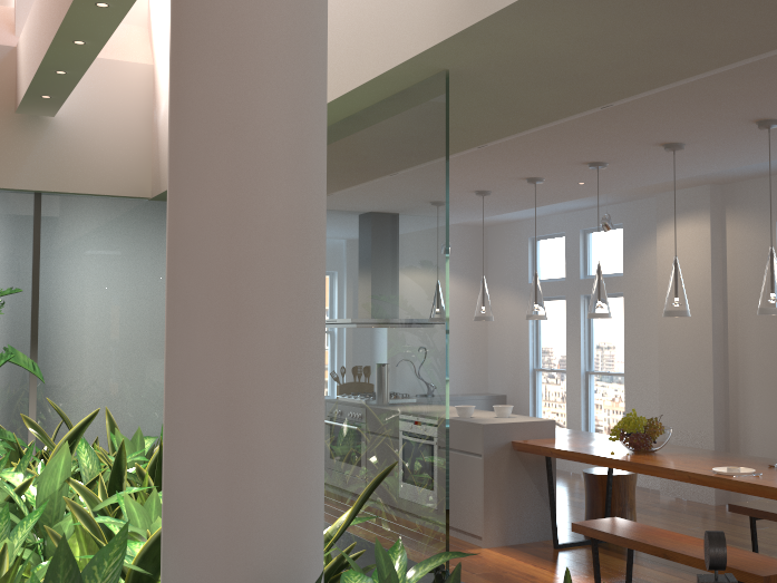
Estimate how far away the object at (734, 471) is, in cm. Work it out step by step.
Opposite edges: (712, 470), (756, 470)
Actual size ≈ 23.3 cm
Size in pixels = 756 - 712 = 44 px
Focal length ≈ 990 px
Depth = focal length × actual size / size in pixels = 990 × 23.3 / 44 = 524.2 cm
